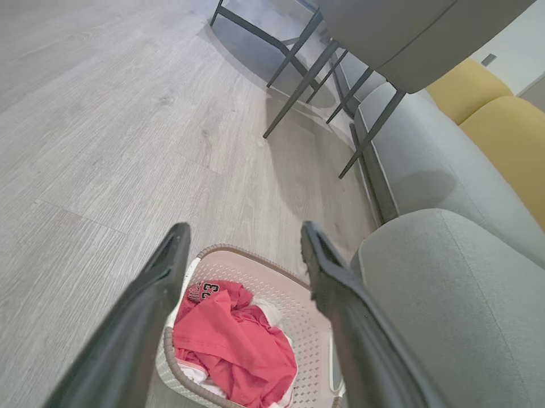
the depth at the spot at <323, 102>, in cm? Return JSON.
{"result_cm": 164.8}
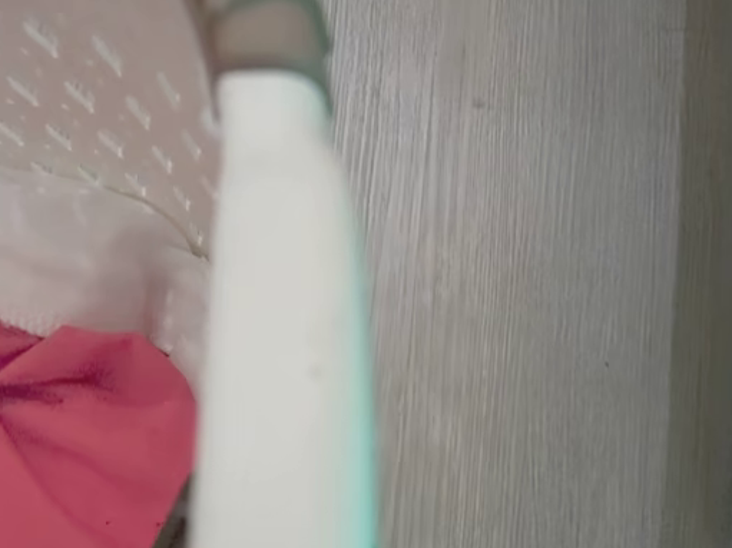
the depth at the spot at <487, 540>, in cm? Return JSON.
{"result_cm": 36.3}
